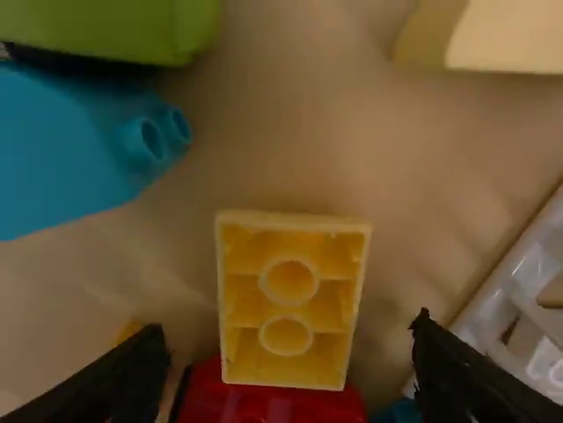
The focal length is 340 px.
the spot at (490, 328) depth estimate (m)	0.100
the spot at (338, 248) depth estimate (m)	0.079
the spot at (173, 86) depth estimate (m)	0.081
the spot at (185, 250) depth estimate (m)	0.101
